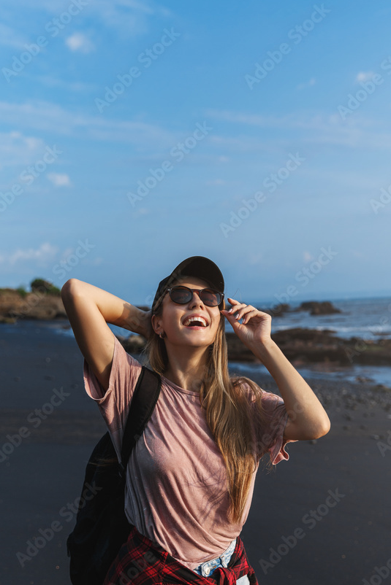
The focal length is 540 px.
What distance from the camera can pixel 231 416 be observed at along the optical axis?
232cm

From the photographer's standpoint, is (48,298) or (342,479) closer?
(342,479)

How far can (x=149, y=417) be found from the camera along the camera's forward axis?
7.48 ft

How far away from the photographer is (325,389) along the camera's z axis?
12.6 m

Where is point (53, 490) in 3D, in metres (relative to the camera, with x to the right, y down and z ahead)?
(-1.43, 2.01, 5.45)

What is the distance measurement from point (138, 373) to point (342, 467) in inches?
201

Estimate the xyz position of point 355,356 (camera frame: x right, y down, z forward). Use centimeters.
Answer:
(547, 220, 1840)

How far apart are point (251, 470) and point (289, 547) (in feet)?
9.38

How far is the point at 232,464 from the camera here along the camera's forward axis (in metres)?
2.26

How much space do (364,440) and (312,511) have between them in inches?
109

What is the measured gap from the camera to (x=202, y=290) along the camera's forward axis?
96.7 inches

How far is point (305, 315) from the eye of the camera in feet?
133

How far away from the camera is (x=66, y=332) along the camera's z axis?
71.7 ft

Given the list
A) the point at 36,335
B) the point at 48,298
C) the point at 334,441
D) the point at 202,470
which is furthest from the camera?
the point at 48,298

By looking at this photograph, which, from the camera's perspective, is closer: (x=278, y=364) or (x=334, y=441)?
(x=278, y=364)

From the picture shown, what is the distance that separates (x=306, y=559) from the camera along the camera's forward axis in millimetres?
4534

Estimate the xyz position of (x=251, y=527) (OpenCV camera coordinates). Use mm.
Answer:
(518, 2203, 4981)

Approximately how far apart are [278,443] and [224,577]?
582 mm

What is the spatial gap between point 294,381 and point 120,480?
2.83 feet

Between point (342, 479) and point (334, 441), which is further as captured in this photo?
point (334, 441)

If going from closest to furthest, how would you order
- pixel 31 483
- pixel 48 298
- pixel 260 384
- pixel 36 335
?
pixel 31 483
pixel 260 384
pixel 36 335
pixel 48 298

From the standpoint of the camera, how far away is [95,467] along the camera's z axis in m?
2.35

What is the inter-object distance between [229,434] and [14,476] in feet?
13.7
